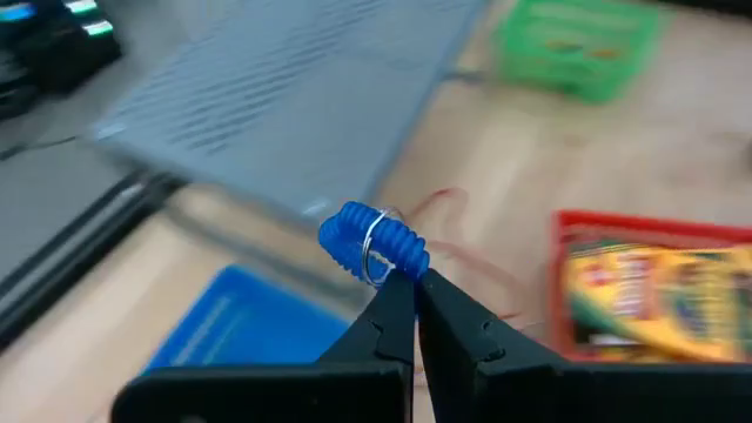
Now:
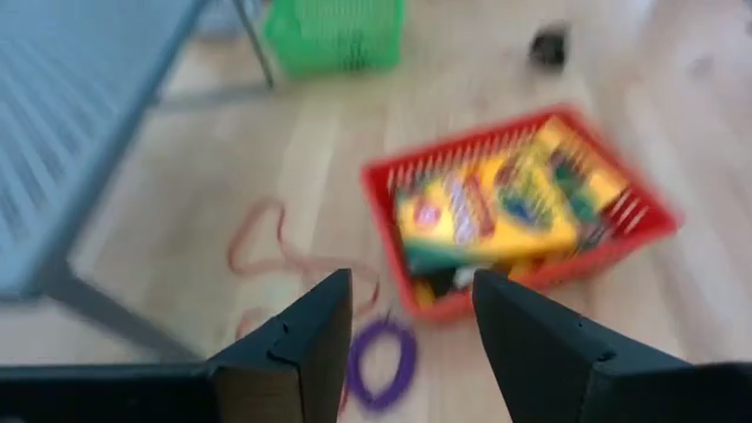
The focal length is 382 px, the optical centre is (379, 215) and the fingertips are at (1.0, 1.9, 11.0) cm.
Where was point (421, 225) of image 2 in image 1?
[586, 282]
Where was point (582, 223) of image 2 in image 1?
[741, 351]
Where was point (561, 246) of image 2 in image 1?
[709, 361]
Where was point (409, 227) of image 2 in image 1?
[575, 280]
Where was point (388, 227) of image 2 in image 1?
[556, 268]
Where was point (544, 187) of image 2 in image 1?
[719, 303]
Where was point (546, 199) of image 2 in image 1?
[716, 314]
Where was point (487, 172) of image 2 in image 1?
[669, 263]
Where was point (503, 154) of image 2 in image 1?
[691, 253]
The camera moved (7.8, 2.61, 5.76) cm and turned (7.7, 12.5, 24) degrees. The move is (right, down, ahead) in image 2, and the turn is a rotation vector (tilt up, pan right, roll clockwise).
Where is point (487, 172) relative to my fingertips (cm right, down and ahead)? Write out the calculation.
Match in image 1: (669, 263)
Lens distortion: small
Corrected for the turn = (669, 263) rotated by (-7.7, -12.5, -24) degrees = (563, 213)
Shift in x = 563 − 487 = 76 px
Pixels from centre = 563 − 379 = 184 px
Depth = (focal length × move right − pixels from centre × move ahead) ÷ shift = (382 × 7.8 − 184 × 5.76) ÷ 76 = (2979.6 − 1059.84) ÷ 76 = 1919.76 ÷ 76 = 25.3 cm
Right of the camera = (x − centre x) × depth ÷ focal length = (487 − 379) × 25.3 ÷ 382 = 7.2 cm
Down from the camera = (y − centre y) × depth ÷ focal length = (172 − 215) × 25.3 ÷ 382 = -2.8 cm
Offset = (right, down, depth) − fingertips = (7.2, -2.8, 25.3) − (1.0, 1.9, 11.0) = (6.2, -4.7, 14.3) cm
Between the fingers? no
